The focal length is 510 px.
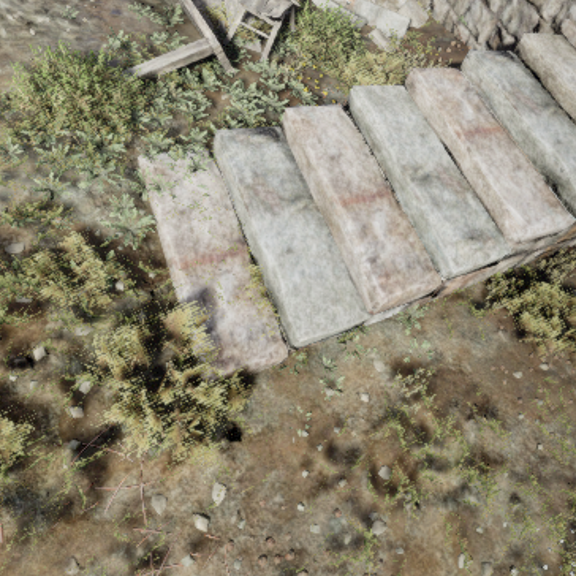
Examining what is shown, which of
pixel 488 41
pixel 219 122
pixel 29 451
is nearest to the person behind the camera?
pixel 29 451

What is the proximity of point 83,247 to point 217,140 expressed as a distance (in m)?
1.65

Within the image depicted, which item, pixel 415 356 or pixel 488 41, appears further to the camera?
pixel 488 41

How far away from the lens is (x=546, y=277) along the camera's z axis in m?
5.50

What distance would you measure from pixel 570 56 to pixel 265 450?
557 centimetres

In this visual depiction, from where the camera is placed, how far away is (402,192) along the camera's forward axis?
4.95 metres

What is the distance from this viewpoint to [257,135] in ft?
17.6

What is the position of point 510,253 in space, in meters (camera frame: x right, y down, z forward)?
(2.28, -0.34, 4.91)

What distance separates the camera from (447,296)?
5.27 meters

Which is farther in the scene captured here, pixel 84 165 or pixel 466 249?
pixel 84 165

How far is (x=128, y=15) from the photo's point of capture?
244 inches

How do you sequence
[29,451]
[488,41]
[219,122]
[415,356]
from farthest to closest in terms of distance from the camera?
[488,41] → [219,122] → [415,356] → [29,451]

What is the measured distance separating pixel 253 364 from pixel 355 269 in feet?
3.96

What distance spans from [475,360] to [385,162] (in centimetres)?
220

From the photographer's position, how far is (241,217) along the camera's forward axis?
16.6ft

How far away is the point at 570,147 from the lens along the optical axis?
4.92m

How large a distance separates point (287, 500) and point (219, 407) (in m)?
0.94

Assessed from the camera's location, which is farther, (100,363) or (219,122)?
(219,122)

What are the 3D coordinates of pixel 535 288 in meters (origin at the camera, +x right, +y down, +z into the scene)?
(2.69, 0.01, 5.22)

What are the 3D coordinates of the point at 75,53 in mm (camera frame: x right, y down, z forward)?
(-2101, -2374, 5163)

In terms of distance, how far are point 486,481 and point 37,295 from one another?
13.2 feet

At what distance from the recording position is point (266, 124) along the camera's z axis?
5.55 meters

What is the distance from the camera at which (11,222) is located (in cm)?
455
